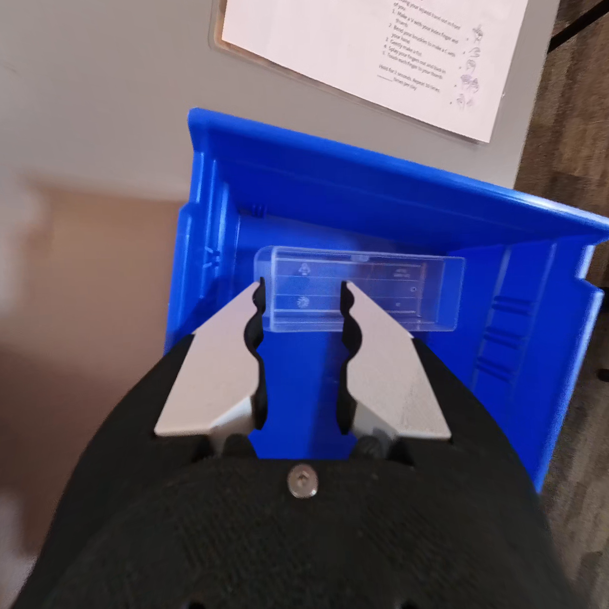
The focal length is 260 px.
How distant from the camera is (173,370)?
0.078m

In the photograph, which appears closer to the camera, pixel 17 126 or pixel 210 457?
pixel 210 457

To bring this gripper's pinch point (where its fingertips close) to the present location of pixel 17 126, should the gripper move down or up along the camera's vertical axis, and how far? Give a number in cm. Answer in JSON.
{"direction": "up", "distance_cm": 9.6}

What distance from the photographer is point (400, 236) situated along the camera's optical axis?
203 millimetres

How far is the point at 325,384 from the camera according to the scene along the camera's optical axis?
22.5 cm

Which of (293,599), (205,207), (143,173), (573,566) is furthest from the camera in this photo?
(573,566)

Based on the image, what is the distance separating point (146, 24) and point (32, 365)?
0.240 m

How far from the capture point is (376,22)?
18.5 cm

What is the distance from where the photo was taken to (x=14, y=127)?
15.8 cm

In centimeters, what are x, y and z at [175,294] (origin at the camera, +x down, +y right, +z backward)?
(-0.4, -4.9, -9.8)

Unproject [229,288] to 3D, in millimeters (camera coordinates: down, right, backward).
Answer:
(-12, -56, -192)

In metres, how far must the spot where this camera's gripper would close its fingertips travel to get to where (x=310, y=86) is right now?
0.147

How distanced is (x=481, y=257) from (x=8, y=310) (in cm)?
34.1

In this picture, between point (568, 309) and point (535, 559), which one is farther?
point (568, 309)

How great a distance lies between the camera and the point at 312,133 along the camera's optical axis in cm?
19.1

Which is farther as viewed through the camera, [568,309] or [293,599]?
[568,309]

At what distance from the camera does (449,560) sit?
41mm

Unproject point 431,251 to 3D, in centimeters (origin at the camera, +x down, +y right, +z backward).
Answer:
(-4.7, 11.3, -22.7)

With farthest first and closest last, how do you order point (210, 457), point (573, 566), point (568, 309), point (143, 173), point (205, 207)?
point (573, 566) > point (143, 173) > point (568, 309) > point (205, 207) > point (210, 457)

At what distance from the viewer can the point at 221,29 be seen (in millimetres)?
169

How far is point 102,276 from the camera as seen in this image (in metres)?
0.181

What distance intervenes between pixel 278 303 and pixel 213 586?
0.127 metres

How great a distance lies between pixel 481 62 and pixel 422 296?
200 mm

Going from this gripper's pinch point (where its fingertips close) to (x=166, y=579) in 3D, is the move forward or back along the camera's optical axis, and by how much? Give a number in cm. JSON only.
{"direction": "back", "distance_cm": 11.4}

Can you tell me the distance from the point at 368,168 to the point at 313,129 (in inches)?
4.47

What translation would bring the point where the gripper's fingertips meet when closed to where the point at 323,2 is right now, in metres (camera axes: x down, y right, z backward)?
(-0.195, 0.013, -0.024)

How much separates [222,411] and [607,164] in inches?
70.83
